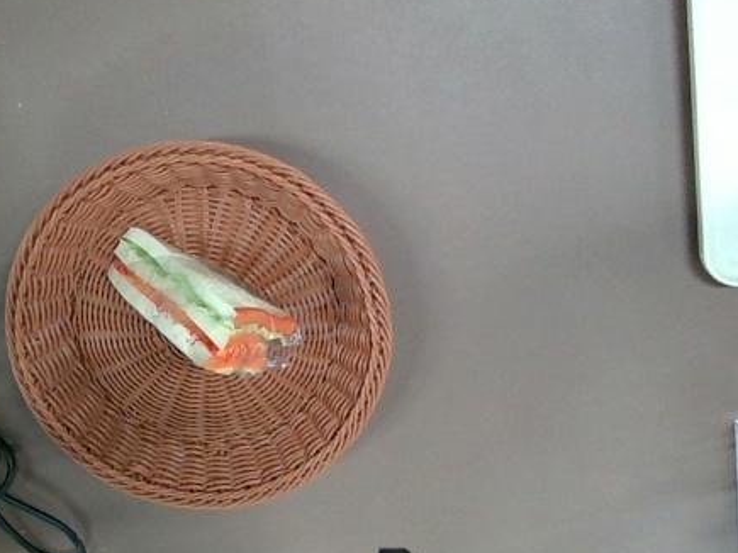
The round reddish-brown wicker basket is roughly 11.4 in across.
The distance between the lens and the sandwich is 16.9 in.
